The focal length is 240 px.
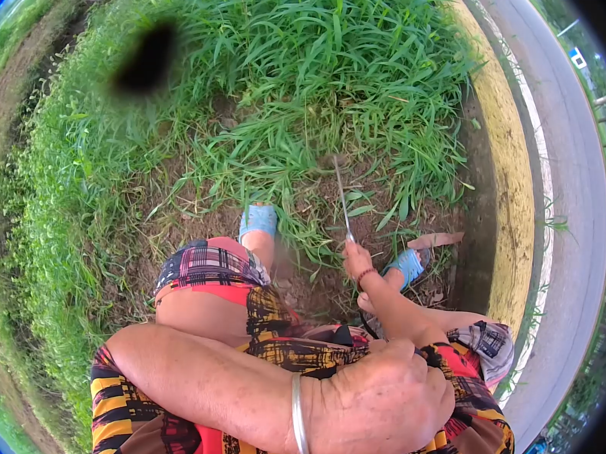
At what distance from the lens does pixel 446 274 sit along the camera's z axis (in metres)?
0.617

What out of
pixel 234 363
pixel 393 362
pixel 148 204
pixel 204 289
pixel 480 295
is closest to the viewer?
pixel 393 362

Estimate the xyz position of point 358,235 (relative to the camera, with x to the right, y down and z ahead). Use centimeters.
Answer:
(15.6, 2.3, 64.6)

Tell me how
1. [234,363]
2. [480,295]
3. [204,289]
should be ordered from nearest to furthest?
[234,363] < [204,289] < [480,295]

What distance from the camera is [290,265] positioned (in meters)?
0.637

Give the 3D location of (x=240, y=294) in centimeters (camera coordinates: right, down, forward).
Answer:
(-6.0, 6.6, 21.8)

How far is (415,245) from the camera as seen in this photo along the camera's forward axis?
604mm

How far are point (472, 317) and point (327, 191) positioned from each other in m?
0.470

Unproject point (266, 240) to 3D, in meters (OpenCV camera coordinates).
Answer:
(-0.089, 0.032, 0.574)

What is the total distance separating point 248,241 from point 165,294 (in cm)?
38.3

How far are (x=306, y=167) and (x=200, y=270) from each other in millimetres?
449

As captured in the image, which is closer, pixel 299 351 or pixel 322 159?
pixel 299 351

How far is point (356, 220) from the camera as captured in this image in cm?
64.8

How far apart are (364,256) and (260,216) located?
0.274m

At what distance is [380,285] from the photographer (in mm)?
441

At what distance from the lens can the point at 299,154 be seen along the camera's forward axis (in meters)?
0.580

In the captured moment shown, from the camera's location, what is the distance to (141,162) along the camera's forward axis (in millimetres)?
644

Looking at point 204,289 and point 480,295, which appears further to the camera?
point 480,295

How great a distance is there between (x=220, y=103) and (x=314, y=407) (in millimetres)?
787

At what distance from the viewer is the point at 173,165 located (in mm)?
667

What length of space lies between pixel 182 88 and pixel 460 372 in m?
0.815

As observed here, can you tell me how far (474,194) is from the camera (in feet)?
1.874
